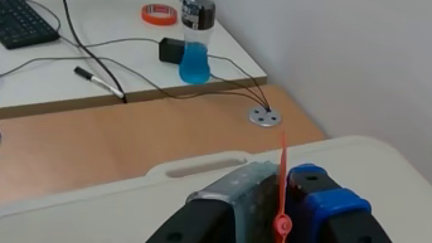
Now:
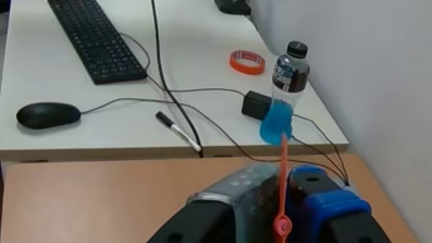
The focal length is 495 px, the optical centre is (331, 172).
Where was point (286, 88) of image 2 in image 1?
[195, 26]
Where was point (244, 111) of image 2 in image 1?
[162, 58]
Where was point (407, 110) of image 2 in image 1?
[311, 32]
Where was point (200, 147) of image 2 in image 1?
[123, 94]
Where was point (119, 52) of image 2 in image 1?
[26, 17]
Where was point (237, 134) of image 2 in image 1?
[157, 78]
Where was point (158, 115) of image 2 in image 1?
[76, 70]
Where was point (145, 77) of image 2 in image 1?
[58, 37]
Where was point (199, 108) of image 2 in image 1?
[117, 60]
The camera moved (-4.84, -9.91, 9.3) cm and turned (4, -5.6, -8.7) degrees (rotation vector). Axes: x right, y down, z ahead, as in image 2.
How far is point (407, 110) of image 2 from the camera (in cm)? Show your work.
Match in image 1: (311, 32)
Lens distortion: small
Corrected for the turn = (311, 32) rotated by (-4, 5.6, 8.7) degrees = (378, 70)
Parallax in y = 70 − 110 = -40 px
Pixels from centre = 70 − 172 = -102 px
Depth = (focal length × move down − pixels from centre × move ahead) / parallax = (495 × (-9.91) − (-102) × 9.3) / (-40) = (-4905.45 − (-948.6)) / (-40) = -3956.85 / (-40) = 98.9 cm
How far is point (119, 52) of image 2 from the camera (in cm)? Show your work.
Match in image 1: (26, 17)
Lens distortion: too large to triangulate
Depth ≈ 114.4 cm
